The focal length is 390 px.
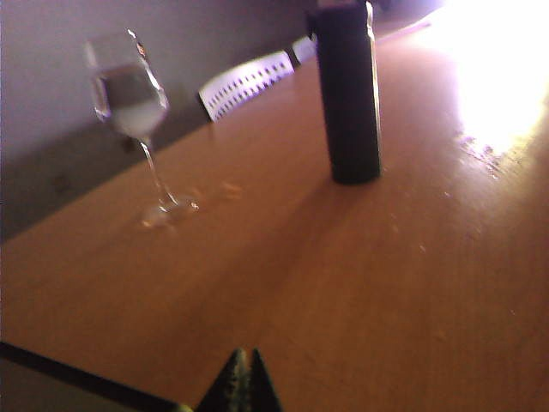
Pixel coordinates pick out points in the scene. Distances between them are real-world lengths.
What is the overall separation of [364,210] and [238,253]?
14.5 cm

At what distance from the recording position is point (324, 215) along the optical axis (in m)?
0.438

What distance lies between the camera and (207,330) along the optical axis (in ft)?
1.074

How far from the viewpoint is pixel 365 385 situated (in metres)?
0.249

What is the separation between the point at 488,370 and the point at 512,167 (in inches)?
10.71

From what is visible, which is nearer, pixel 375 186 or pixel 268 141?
pixel 375 186

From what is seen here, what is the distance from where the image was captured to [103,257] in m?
0.481

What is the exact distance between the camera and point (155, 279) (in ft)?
1.350

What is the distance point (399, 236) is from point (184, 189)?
14.00 inches

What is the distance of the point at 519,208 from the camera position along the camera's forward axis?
367 mm

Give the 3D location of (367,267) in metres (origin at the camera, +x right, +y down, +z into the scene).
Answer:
(0.078, 0.056, 0.347)

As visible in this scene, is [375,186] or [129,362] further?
[375,186]

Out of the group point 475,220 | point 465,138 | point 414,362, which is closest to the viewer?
point 414,362

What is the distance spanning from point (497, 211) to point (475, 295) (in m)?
0.118

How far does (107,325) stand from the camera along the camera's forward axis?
0.363 m

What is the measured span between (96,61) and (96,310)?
25.7 cm

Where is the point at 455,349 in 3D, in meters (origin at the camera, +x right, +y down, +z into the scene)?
(0.114, 0.094, 0.256)

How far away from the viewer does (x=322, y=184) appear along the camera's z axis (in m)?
0.505

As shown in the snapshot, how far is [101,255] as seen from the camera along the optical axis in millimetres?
486

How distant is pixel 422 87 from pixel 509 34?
38.5cm

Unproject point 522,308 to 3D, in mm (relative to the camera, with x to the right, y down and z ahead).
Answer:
(169, 72, 271)

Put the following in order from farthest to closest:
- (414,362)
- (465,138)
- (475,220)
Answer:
(465,138) → (475,220) → (414,362)
